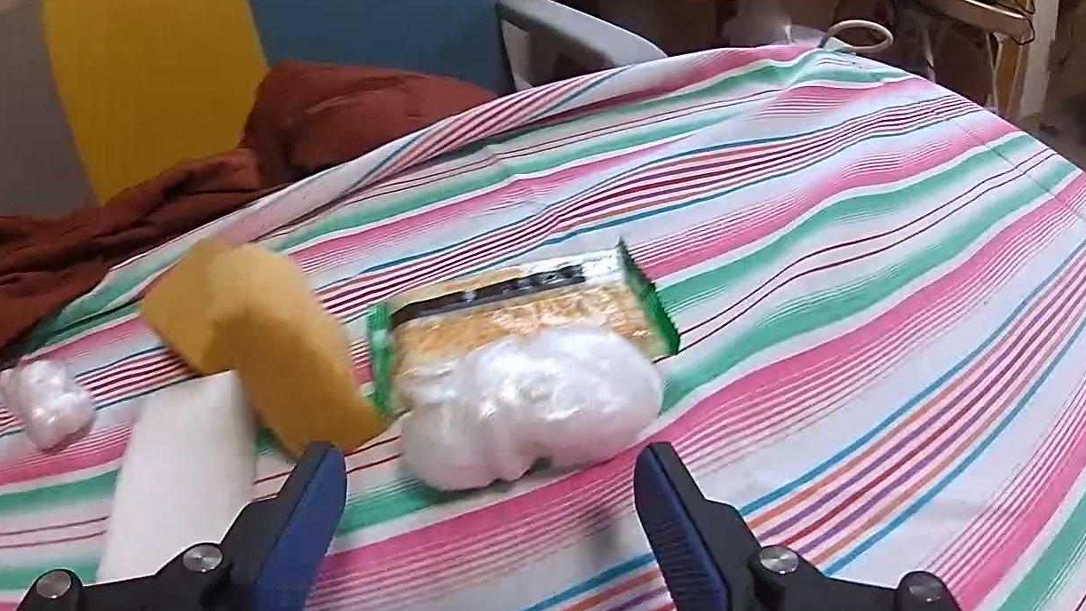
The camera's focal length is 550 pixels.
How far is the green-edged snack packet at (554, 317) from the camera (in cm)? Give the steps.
True span ≈ 11.4 cm
Opposite edges: (370, 357), (658, 295)
Span in pixels = sqrt((658 - 370)^2 + (357 - 295)^2) = 295 px
Depth = focal length * true span / span in pixels = 550 * 11.4 / 295 = 21.3 cm
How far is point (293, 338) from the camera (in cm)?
15.4
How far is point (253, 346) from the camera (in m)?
0.148
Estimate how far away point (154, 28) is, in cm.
67.8
